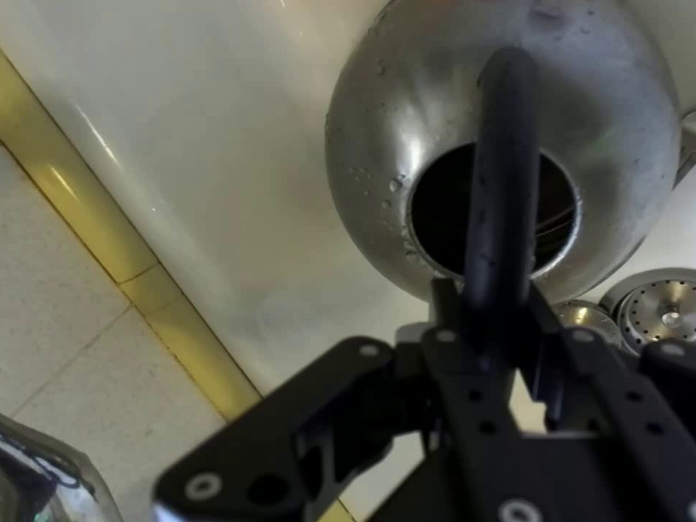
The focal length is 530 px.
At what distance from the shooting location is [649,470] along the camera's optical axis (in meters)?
0.074

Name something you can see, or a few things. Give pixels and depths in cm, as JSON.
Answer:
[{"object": "drain strainer", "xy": [670, 316], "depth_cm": 38.8}]

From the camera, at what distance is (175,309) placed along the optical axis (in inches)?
13.25

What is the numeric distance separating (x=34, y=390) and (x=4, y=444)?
115 mm

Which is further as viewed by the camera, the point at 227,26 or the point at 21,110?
the point at 227,26

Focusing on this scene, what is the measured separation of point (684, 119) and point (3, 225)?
37.6cm

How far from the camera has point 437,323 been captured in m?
0.140

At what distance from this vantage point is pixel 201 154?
33.0 cm

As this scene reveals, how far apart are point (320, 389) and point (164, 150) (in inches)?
9.64

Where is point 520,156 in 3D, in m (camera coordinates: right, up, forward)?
(0.047, 0.029, 0.144)

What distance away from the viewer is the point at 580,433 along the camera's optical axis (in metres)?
0.099

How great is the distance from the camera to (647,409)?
90 millimetres

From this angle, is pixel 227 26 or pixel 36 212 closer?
pixel 36 212

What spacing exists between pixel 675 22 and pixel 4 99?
355 mm

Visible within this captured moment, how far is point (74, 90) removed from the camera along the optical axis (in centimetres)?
28.3

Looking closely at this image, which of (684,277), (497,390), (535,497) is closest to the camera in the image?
(535,497)

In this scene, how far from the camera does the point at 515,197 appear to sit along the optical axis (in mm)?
142

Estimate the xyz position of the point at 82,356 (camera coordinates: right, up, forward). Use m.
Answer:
(-0.144, -0.052, 0.301)
